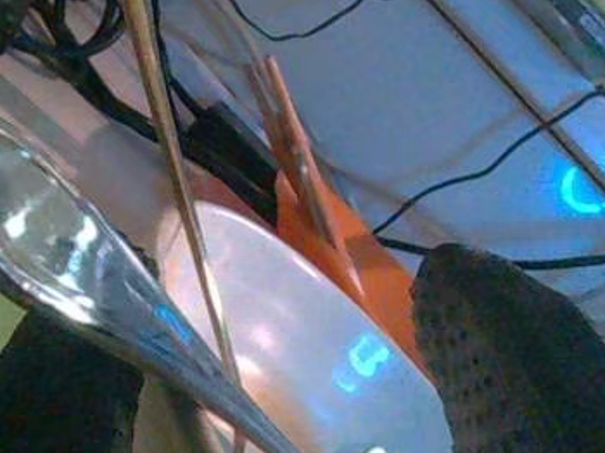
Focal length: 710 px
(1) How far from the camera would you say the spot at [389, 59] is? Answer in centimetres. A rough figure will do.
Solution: 53
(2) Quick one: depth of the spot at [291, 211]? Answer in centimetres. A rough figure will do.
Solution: 33
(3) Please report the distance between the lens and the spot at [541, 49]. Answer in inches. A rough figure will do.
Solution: 20
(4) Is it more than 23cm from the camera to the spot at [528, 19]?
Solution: yes
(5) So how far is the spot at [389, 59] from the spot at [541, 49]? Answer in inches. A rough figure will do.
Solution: 4
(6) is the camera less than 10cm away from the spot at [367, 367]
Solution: no
